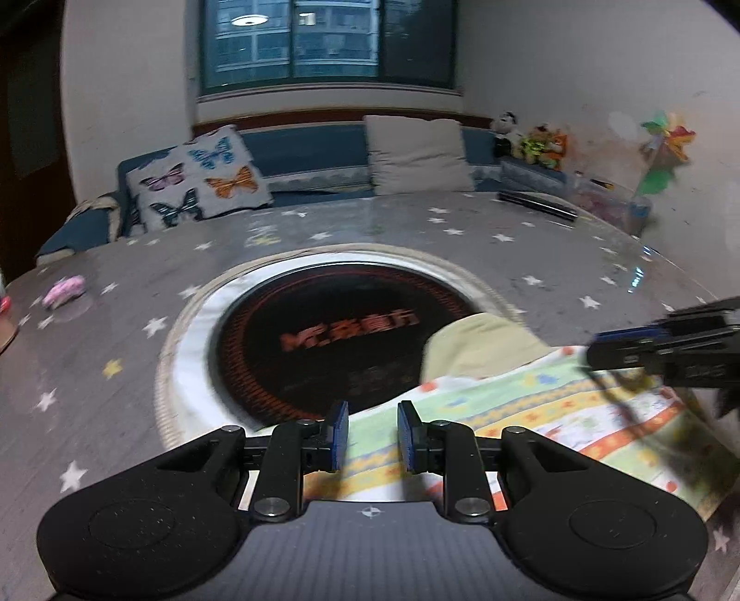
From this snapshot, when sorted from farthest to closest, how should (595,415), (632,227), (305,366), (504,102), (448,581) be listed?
(504,102), (632,227), (305,366), (595,415), (448,581)

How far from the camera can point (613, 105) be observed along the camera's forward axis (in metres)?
1.198

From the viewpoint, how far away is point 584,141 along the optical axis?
1479 mm

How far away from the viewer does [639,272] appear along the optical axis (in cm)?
39.6

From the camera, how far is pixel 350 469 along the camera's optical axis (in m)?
0.161

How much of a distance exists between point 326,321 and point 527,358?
0.545 ft

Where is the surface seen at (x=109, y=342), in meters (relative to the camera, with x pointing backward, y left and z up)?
(-0.250, 0.245, -0.017)

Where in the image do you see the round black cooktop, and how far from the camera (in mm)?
(333,342), 269 mm

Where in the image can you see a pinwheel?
[680, 138]

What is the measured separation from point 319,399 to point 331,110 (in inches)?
84.76

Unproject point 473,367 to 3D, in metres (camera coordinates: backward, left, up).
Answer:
(-0.230, -0.069, -0.030)

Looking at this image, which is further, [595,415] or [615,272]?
[615,272]

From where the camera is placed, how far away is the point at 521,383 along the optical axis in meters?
0.200

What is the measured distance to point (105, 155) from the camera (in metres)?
1.298

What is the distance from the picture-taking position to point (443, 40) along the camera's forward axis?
6.968ft

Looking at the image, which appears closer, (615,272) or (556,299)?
(556,299)

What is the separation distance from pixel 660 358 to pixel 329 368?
0.220 metres

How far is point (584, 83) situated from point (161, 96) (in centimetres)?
233.6

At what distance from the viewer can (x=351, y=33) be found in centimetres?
193.6
